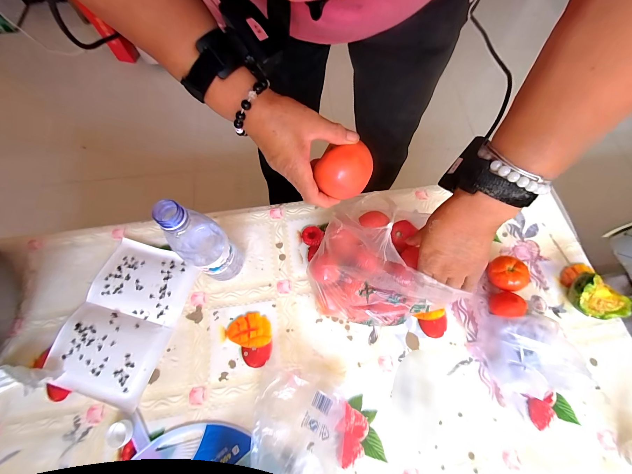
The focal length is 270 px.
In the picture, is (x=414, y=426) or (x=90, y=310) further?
(x=90, y=310)

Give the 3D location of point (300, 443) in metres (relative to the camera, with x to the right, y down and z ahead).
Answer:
(-0.020, 0.269, 0.348)

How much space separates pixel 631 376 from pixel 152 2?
793 mm

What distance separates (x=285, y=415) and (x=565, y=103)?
0.448 metres

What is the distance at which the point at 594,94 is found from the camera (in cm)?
19.9

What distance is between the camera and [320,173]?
12.33 inches

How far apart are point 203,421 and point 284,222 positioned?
344 mm

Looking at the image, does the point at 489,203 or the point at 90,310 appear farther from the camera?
the point at 90,310

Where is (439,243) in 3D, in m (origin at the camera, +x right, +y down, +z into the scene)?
(0.148, 0.007, 0.320)

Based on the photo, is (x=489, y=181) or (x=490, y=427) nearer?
(x=489, y=181)

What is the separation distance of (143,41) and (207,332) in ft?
1.288

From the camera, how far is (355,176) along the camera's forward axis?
31.3 cm

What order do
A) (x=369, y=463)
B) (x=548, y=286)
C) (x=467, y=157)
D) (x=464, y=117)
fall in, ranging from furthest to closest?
(x=464, y=117), (x=548, y=286), (x=369, y=463), (x=467, y=157)

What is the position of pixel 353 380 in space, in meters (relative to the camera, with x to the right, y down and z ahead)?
(0.060, 0.227, 0.420)

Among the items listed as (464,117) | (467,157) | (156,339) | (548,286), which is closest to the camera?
(467,157)

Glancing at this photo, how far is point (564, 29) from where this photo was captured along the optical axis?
22.2 cm

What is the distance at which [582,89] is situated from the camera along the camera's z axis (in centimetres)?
20.2

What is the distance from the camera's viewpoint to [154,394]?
0.412m

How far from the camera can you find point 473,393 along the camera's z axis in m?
0.418

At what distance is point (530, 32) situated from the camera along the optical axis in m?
1.865

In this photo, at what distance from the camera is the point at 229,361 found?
0.429m

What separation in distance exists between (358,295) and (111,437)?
0.411 meters

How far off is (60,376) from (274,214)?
0.418m
